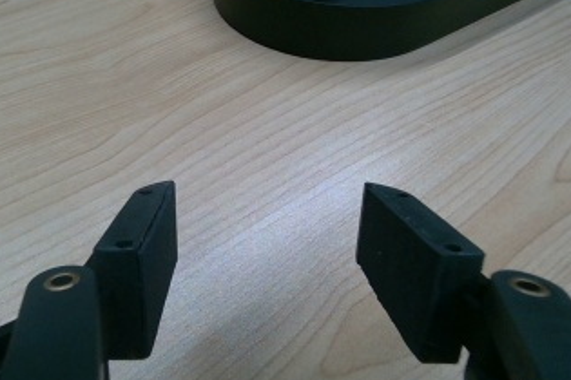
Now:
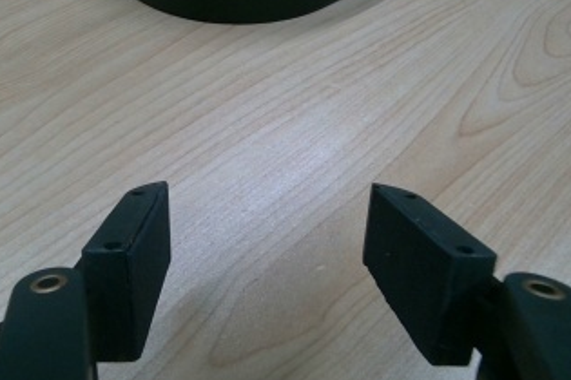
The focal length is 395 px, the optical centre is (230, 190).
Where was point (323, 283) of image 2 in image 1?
hidden
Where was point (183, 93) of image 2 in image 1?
[286, 122]
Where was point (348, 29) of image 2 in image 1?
[440, 72]
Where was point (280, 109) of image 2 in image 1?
[377, 143]
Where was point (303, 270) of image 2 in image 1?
hidden
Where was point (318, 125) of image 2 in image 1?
[414, 161]
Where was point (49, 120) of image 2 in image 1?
[166, 138]
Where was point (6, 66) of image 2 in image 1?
[125, 86]
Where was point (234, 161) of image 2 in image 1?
[336, 189]
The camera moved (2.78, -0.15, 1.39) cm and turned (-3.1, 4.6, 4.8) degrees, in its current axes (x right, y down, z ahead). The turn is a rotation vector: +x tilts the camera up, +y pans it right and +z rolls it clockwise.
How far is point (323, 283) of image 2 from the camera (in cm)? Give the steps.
Match in image 1: hidden, so can't triangulate
Depth ≈ 12.2 cm
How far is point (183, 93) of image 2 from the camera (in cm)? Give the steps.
Match in image 1: (286, 122)
Lens distortion: small
Without the rotation = (286, 122) rotated by (3.1, -4.6, -4.8) degrees = (248, 97)
Parallax in x = 248 − 183 = 65 px
Pixels from centre = 248 − 230 = 18 px
Depth = (focal length × move right − pixels from centre × move ahead) / parallax = (395 × 2.78 − 18 × 1.39) / 65 = (1098.1 − 25.02) / 65 = 1073.08 / 65 = 16.5 cm
